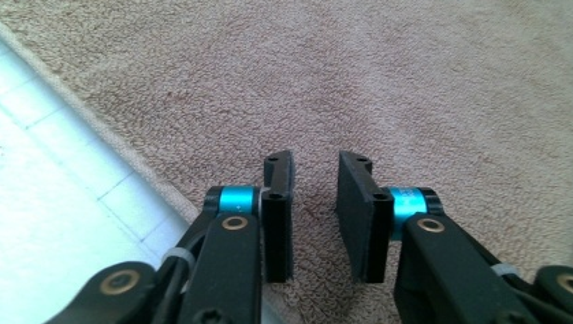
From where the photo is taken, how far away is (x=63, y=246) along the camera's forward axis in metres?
0.098

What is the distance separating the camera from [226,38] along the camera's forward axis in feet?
0.515

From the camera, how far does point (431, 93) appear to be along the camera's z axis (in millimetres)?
161

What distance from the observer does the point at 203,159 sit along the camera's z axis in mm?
107

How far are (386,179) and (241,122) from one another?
0.209 feet

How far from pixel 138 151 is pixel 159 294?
0.078 meters

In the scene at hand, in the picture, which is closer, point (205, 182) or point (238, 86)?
point (205, 182)

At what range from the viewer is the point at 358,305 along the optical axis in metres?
0.086

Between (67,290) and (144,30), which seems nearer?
(67,290)

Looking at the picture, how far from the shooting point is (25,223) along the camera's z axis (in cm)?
10.0

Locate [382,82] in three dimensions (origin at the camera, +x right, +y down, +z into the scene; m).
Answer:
(0.051, -0.042, 0.158)

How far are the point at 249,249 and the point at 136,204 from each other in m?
0.066

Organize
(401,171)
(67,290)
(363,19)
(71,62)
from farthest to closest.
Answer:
(363,19)
(71,62)
(401,171)
(67,290)

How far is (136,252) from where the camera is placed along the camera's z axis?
9.9 cm

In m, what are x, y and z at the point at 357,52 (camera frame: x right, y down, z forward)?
(0.040, -0.062, 0.167)

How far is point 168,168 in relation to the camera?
0.381ft

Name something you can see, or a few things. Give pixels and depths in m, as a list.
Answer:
- towel [408, 81]: 0.163 m
